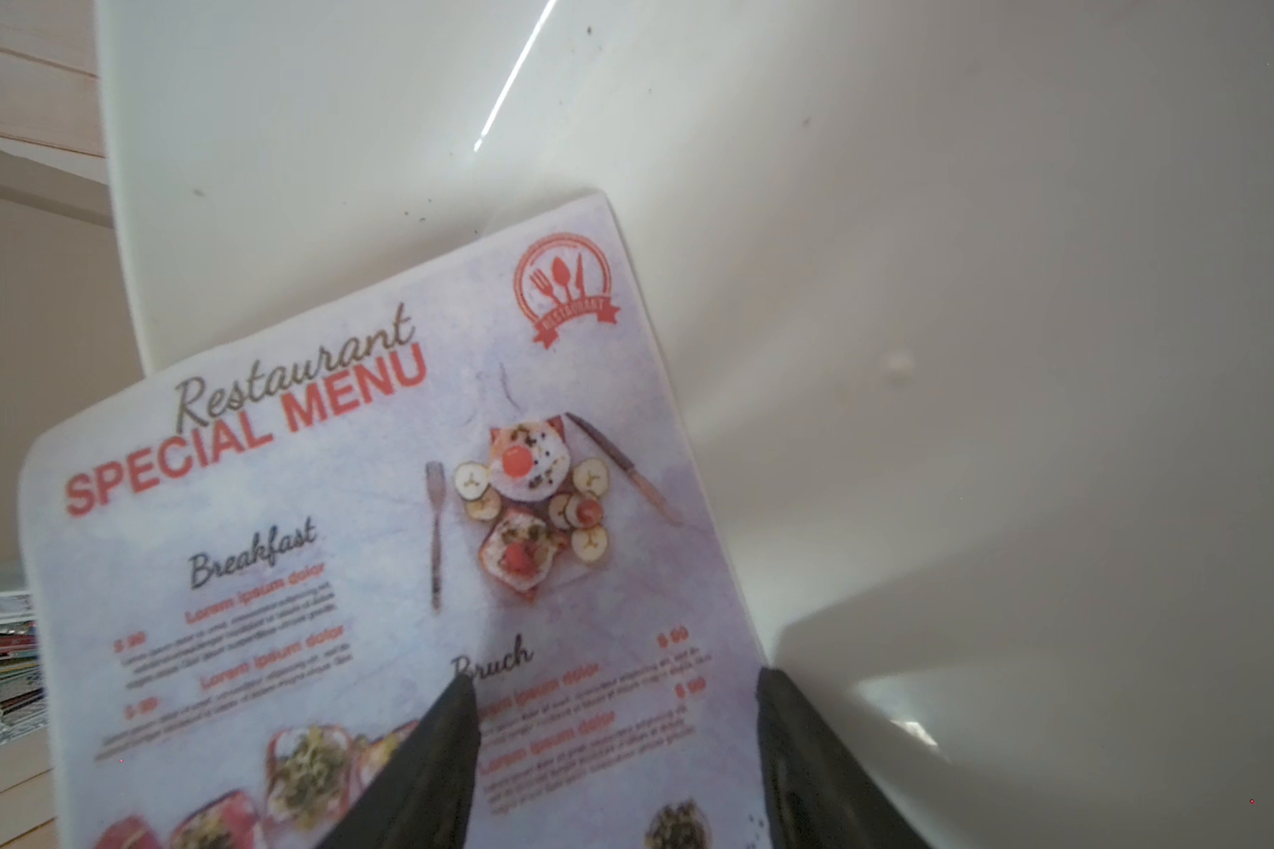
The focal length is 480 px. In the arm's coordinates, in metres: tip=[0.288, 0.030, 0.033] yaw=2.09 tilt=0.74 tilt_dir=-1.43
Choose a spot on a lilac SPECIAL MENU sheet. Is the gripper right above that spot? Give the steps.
Lilac SPECIAL MENU sheet: pixel (393, 499)
Where the gripper would land: (650, 703)
Gap right in the image ≈ -0.051 m
Gap up in the image ≈ 0.034 m
Image right, in the arm's axes = (cos(yaw), sin(yaw)) = (cos(2.09), sin(2.09)) = (-0.496, 0.868)
Image up, in the arm's axes = (-sin(yaw), cos(yaw)) = (-0.868, -0.496)
Move = gap right × image right + gap up × image up = -0.051 × (-0.496, 0.868) + 0.034 × (-0.868, -0.496) = (-0.004, -0.061) m
Target = tip + move = (0.288, 0.030) + (-0.004, -0.061) = (0.284, -0.031) m
Length of the move = √((-0.004)² + (-0.061)²) = 0.061 m
Lined up (within 0.02 m)? 0.061 ≥ 0.02, so no
